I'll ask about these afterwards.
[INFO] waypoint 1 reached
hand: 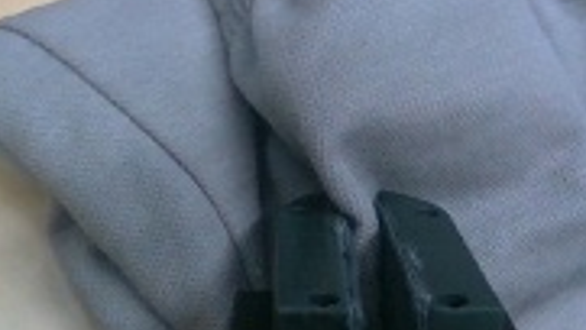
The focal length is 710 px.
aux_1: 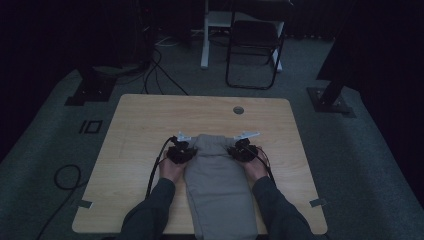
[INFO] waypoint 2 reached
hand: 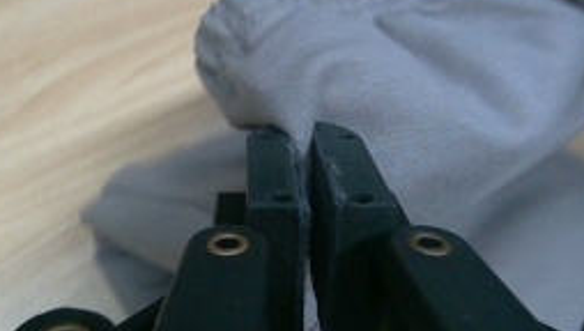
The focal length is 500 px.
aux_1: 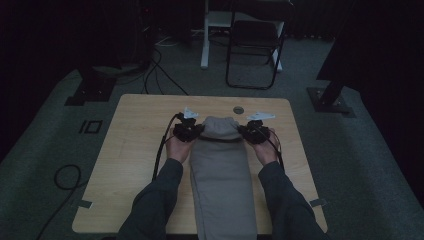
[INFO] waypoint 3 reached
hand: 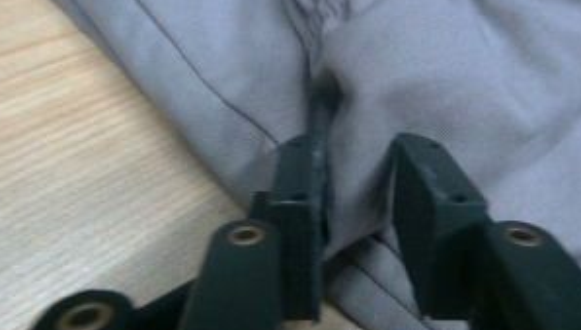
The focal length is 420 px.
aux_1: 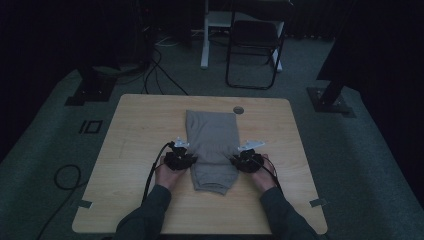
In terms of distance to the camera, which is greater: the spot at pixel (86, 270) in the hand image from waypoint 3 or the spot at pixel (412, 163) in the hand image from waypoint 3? spot at pixel (86, 270) in the hand image from waypoint 3
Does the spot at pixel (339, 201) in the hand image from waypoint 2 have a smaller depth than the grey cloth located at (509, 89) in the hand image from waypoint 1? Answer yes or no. yes
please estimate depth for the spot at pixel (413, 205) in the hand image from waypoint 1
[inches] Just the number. 3.8
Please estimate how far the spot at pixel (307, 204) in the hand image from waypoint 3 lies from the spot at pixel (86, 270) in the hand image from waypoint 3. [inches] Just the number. 2.6
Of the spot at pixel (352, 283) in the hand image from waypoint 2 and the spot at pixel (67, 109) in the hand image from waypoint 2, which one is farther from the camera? spot at pixel (67, 109) in the hand image from waypoint 2
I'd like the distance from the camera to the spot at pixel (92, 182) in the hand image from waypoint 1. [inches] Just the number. 3.6
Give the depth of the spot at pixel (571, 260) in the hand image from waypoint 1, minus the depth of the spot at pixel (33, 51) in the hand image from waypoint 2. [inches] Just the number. -5.3
